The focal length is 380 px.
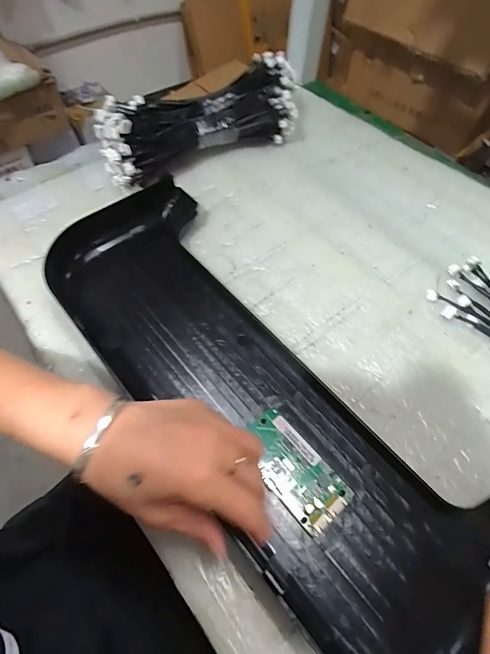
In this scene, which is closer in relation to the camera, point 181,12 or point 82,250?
point 82,250

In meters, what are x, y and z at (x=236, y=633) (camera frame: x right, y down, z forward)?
(-0.005, 0.209, 0.257)

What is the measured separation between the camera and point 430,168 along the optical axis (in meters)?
0.536

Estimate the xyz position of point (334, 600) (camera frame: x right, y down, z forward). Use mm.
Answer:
(63, 194, 267)

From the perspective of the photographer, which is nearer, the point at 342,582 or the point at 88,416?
the point at 88,416

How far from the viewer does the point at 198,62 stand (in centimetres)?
183.0

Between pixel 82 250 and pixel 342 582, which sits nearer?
pixel 342 582

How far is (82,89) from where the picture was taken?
1.789m

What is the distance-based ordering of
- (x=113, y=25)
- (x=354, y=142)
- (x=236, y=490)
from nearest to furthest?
(x=236, y=490) < (x=354, y=142) < (x=113, y=25)

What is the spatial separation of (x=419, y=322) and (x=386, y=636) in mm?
271

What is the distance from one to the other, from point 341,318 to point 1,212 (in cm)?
41.5

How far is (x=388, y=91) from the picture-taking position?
150.7 cm

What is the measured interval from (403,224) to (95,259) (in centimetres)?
37.2

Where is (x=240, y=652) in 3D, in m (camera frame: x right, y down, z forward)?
(-0.003, 0.218, 0.253)

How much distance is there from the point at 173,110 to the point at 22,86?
1122mm

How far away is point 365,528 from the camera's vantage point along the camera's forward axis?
0.942 feet

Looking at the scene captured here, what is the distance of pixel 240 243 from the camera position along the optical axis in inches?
17.54

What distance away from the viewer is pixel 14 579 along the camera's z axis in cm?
27.4

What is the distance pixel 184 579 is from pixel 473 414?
281 millimetres

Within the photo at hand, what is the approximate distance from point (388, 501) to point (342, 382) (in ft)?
0.350

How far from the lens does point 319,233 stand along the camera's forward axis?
1.512 ft

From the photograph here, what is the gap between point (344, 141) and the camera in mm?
548

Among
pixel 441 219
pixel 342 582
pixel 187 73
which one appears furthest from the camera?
pixel 187 73
